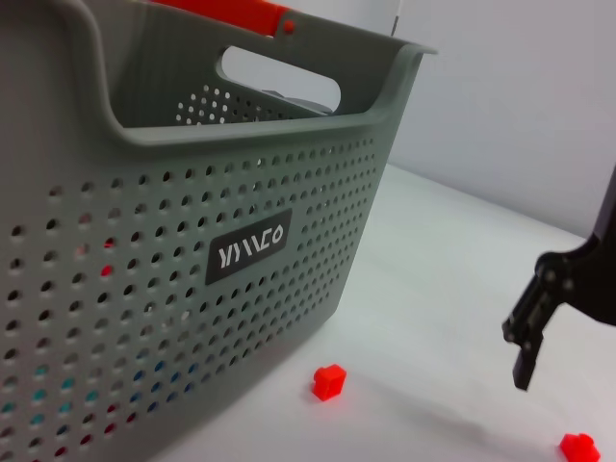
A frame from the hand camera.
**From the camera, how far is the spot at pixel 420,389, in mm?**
369 mm.

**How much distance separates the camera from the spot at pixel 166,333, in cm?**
22.9 cm.

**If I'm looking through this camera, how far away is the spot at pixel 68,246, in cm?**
17.5 cm.

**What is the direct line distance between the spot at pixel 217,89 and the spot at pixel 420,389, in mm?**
273 mm.

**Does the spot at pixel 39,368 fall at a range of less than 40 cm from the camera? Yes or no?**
Yes.

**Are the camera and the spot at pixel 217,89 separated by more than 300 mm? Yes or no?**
Yes.

